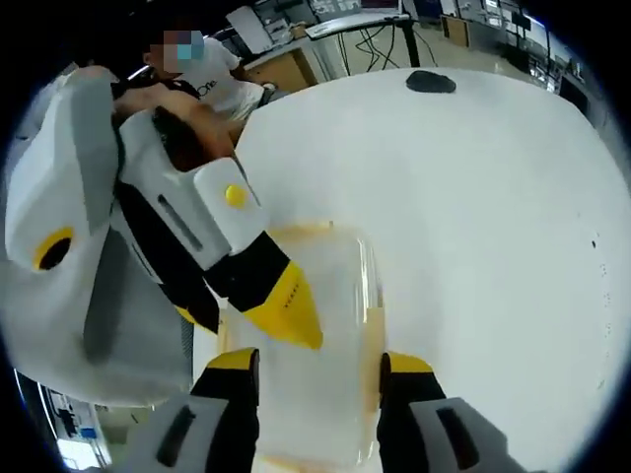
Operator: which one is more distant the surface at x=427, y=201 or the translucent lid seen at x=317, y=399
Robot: The surface at x=427, y=201 is further.
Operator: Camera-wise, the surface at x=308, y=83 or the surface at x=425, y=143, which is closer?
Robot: The closer one is the surface at x=425, y=143.
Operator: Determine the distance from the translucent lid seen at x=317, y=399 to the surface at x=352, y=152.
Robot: Best guess: 0.291 m.
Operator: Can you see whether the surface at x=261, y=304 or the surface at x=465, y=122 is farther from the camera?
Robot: the surface at x=465, y=122
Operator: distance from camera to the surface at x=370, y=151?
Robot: 0.244 m.
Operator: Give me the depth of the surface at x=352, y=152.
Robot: The surface at x=352, y=152 sits about 0.252 m away.
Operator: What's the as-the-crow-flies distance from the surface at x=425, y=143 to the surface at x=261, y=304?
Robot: Somewhere around 0.272 m.
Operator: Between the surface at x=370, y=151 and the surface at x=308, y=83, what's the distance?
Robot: Approximately 1.734 m.
